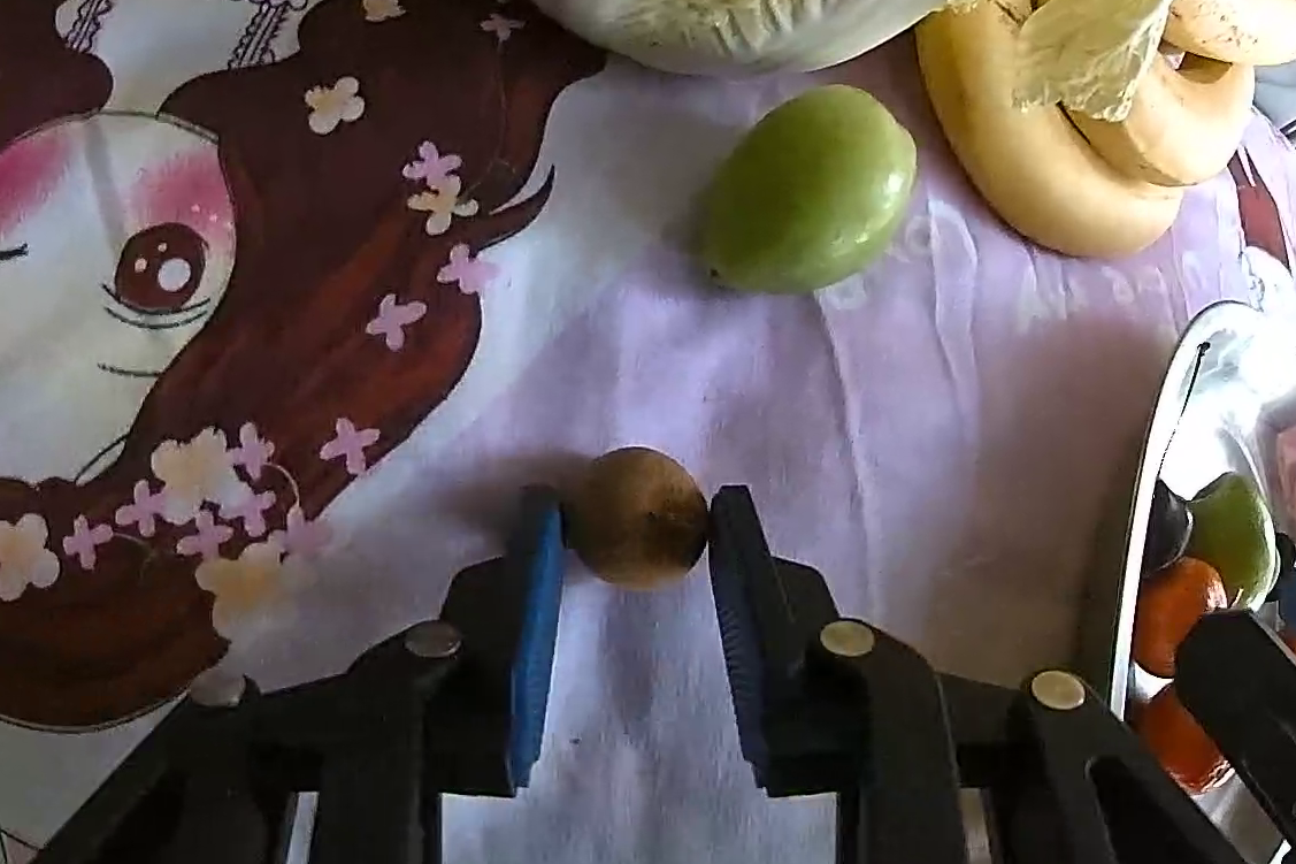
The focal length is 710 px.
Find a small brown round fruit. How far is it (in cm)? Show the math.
Location: (635, 514)
Edges: (612, 582), (667, 457)
Size in pixels = √((667 - 612)² + (582 - 457)²) = 137 px
Real size ≈ 2.4 cm
Distance = focal length × real size / size in pixels = 710 × 2.4 / 137 = 12.4 cm
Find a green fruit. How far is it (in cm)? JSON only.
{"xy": [807, 198], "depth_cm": 13.2}
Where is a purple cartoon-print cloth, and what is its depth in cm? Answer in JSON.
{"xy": [182, 245], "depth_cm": 11.6}
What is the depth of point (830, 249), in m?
0.136
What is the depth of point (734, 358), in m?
0.145
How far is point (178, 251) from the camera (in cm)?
11.6
